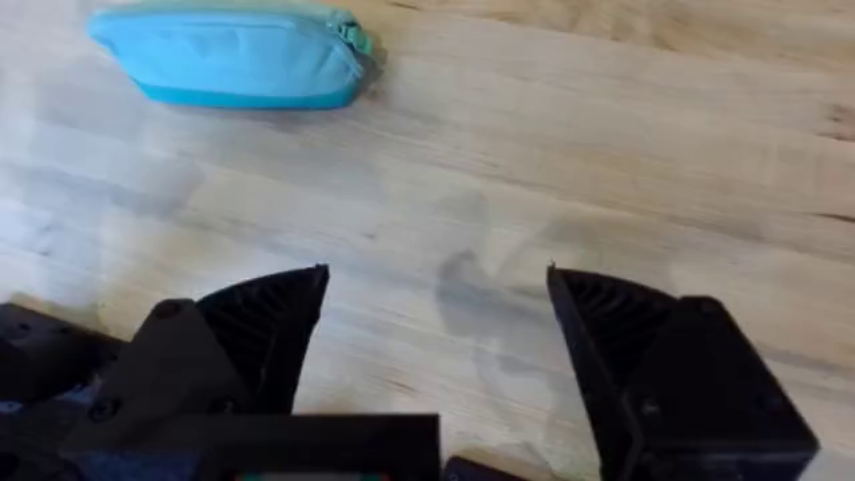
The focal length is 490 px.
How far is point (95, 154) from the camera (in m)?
0.50
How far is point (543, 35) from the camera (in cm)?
41.8
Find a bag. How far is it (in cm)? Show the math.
Pixel: (229, 56)
Edge pixels: (112, 54), (378, 54)
Size in the image = 378 − 112 = 266 px
Physical size ≈ 22.6 cm
Distance = focal length × physical size ÷ size in the image = 490 × 22.6 ÷ 266 = 41.6 cm
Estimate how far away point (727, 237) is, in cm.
39.2
